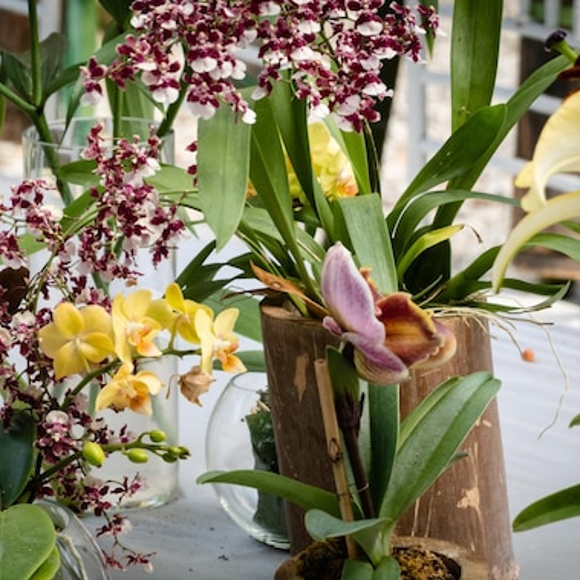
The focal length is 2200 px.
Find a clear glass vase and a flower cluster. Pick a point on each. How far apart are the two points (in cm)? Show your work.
Clear glass vase: at (150, 279), depth ≈ 162.7 cm
Flower cluster: at (89, 335), depth ≈ 130.6 cm
Offset in the image plane ≈ 4.7 cm
Depth offset = 162.7 - 130.6 = 32.1 cm
Total distance = sqrt(offset in the image plane^2 + depth offset^2) = sqrt(4.7^2 + 32.1^2) = 32.4 cm
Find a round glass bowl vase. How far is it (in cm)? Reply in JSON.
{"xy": [247, 453], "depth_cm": 154.5}
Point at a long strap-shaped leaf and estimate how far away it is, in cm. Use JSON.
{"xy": [435, 438], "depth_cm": 129.4}
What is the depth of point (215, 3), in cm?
128.3
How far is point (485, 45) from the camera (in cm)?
141.7
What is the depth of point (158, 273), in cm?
162.7
